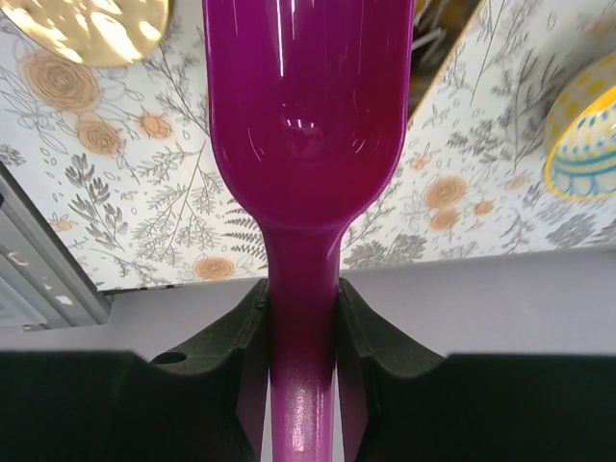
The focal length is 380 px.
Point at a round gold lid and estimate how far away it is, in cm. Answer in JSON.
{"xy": [92, 33], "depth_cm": 19.5}
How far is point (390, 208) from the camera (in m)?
0.354
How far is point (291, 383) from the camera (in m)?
0.125
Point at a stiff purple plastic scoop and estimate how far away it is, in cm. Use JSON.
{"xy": [309, 74], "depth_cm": 10.5}
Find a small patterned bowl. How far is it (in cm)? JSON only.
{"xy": [568, 127], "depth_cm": 23.2}
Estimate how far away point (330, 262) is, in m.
0.117
